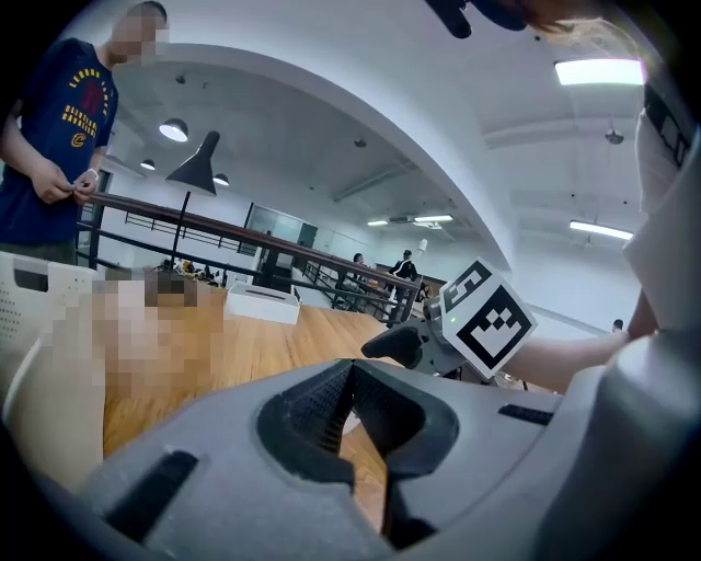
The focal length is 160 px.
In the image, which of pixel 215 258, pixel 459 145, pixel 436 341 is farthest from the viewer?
pixel 215 258

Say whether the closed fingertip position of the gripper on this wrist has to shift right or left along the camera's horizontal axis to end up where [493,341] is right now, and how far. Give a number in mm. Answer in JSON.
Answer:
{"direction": "right", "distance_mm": 101}

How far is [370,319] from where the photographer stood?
2.586 feet

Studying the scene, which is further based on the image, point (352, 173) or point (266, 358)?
point (352, 173)

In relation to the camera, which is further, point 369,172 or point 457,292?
point 369,172

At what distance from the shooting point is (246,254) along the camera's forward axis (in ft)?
16.81

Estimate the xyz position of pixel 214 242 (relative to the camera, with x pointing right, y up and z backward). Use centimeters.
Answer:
(-455.4, 121.2, -457.6)

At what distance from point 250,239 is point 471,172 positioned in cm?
246.6

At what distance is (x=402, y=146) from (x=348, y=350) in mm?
1618

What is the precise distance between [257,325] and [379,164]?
3.91 meters

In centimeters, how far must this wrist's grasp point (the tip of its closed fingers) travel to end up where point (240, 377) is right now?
24.2

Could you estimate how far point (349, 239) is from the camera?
5.76 metres

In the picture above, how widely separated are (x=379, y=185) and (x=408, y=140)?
322.0cm

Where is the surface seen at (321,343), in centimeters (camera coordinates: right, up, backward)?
(-7.6, -17.6, -42.6)

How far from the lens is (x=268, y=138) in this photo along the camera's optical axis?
9.130ft

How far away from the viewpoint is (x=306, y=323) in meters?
0.52

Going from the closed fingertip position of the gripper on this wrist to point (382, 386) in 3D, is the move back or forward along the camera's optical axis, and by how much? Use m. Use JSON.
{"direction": "back", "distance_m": 0.036}

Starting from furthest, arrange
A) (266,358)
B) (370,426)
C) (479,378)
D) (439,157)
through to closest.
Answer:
(439,157) → (266,358) → (479,378) → (370,426)

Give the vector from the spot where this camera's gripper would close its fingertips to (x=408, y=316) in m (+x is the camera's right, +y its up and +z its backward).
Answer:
(0.562, -0.313, -1.429)

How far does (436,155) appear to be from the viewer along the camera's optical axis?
1.22 metres

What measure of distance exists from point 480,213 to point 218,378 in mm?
2674

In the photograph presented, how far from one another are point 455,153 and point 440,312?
2.14 meters

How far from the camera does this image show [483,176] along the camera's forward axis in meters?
1.75

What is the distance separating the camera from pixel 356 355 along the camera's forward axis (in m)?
0.42

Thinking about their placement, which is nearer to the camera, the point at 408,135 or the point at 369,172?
the point at 408,135

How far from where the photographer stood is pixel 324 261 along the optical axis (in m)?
1.06

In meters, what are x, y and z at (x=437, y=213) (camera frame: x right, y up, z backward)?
(2.433, 1.817, -4.077)
